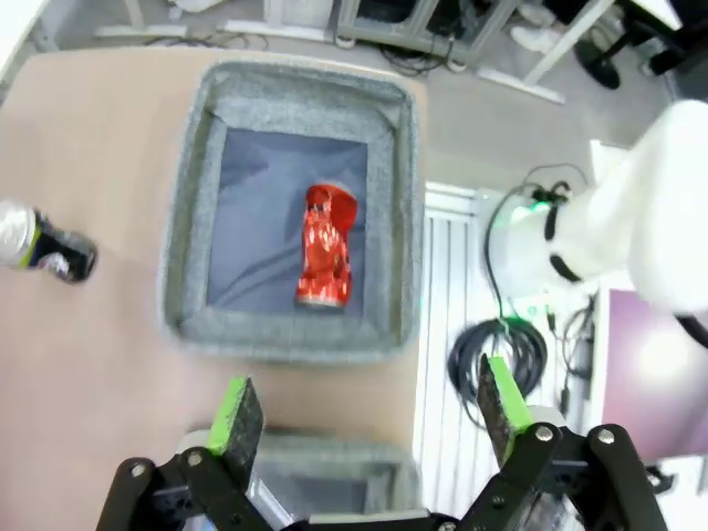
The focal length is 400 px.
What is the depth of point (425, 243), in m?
0.600
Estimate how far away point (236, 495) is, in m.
0.080
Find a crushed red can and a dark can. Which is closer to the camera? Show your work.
Crushed red can: at (330, 205), depth ≈ 38.5 cm
Dark can: at (33, 243), depth ≈ 25.4 cm
Depths: 25.4 < 38.5
Closer to the camera: dark can
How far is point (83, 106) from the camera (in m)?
0.392
